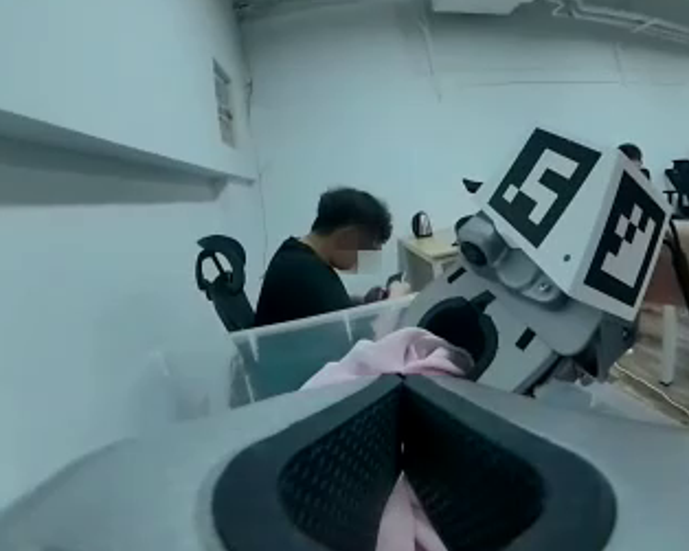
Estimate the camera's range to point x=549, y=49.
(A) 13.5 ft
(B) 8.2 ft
B
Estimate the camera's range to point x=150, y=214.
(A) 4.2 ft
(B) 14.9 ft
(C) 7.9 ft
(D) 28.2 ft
A
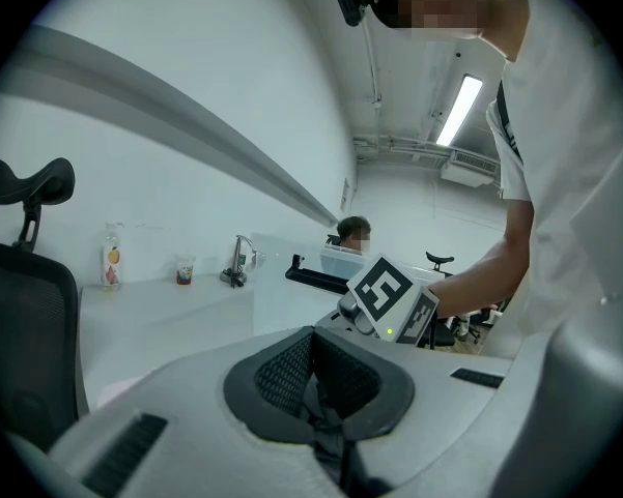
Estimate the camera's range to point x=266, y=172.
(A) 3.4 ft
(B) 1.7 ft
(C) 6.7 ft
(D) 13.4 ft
A
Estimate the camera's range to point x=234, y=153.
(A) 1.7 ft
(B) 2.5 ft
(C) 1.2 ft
B
